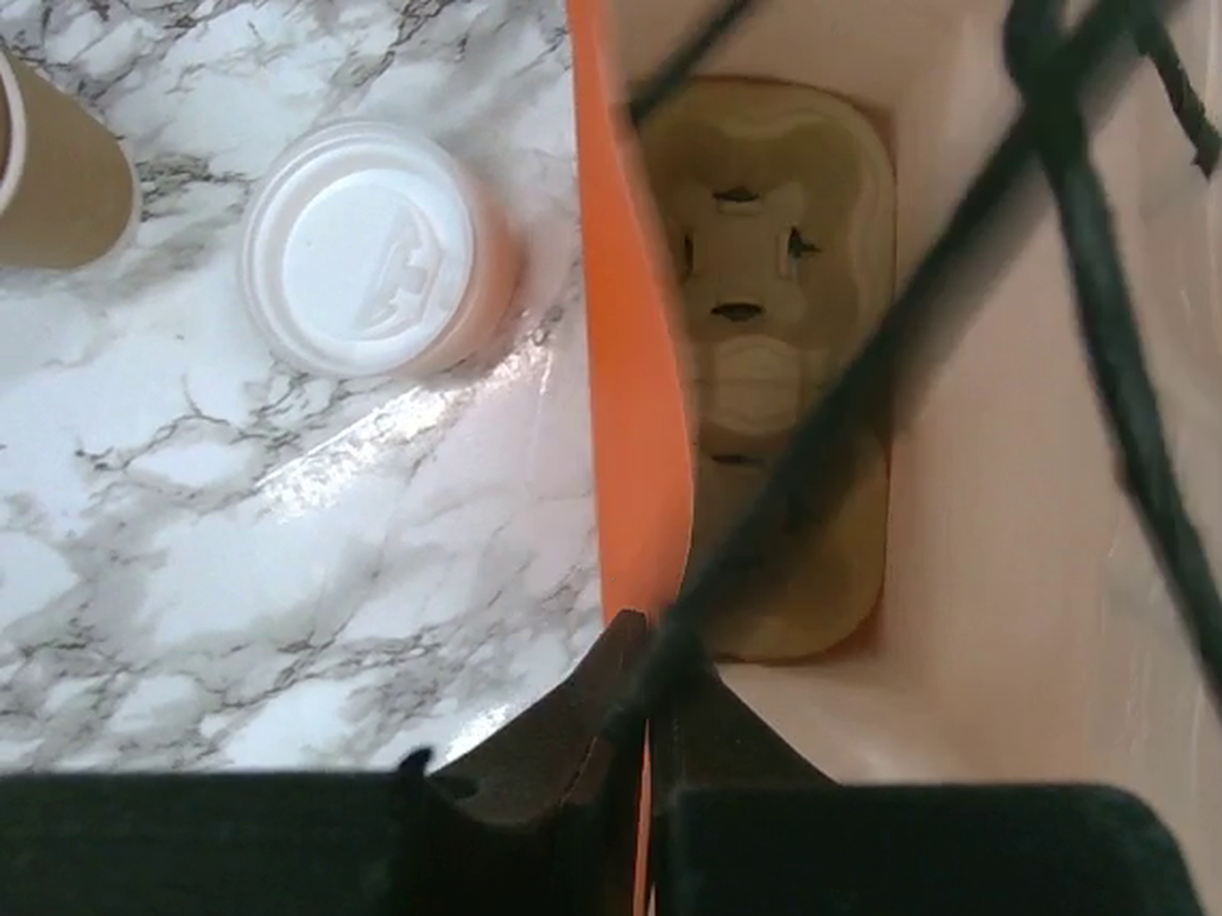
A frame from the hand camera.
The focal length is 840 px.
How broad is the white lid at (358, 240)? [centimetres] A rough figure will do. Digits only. 9
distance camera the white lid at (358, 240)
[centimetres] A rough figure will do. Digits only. 31
